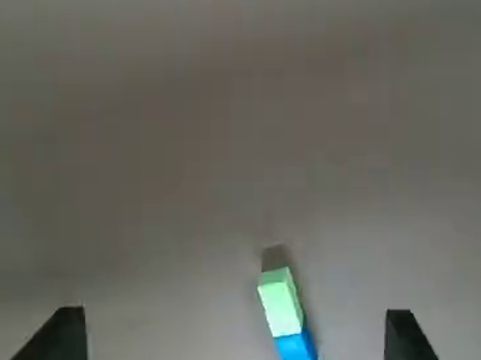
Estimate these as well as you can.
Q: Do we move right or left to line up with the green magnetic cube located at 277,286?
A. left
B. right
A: B.
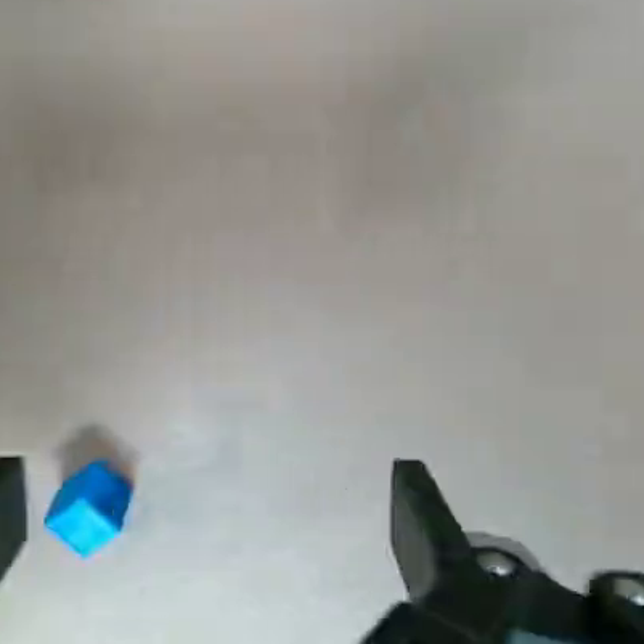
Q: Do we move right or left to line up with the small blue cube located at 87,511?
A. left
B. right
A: A.
